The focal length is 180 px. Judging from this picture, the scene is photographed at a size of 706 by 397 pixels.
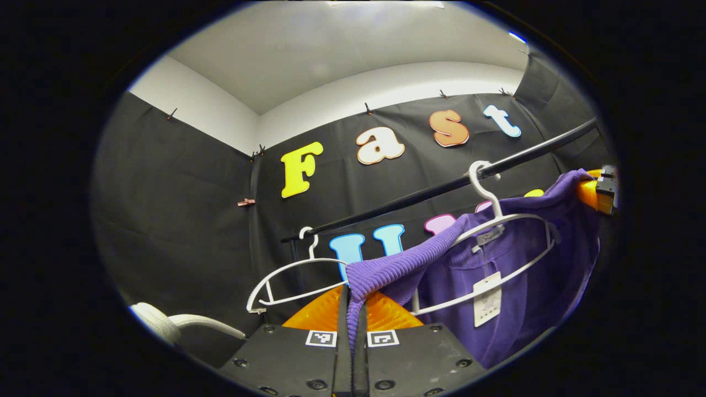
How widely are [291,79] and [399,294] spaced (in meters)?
2.438

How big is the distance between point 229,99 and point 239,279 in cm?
227.5

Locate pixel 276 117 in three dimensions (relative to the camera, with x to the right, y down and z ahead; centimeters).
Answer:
(-92.6, -115.5, 180.0)

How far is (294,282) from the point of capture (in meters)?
0.713

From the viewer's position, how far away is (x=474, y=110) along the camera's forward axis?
26.54 inches

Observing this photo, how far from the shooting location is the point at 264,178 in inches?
38.89

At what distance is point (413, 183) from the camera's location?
68.4 cm

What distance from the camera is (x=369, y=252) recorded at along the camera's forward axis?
2.144ft

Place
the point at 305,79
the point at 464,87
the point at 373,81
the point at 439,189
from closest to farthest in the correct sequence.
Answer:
the point at 439,189 → the point at 464,87 → the point at 373,81 → the point at 305,79

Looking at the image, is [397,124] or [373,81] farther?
[373,81]

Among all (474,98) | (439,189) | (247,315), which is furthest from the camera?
(474,98)

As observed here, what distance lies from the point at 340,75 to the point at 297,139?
4.869 feet

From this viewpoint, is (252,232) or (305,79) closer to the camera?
(252,232)

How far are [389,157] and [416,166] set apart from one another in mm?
132

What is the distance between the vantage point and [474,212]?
0.556 m

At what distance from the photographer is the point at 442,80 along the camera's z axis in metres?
1.072

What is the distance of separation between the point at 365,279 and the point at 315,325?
5.4cm

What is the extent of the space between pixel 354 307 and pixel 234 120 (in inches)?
89.62

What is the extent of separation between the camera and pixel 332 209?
77.0cm

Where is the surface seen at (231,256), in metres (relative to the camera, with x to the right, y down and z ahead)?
(-0.612, 0.319, 0.700)

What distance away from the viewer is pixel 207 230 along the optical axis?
627 millimetres

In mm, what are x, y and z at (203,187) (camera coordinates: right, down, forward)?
(-771, -79, 670)

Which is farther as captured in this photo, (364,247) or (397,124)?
(397,124)
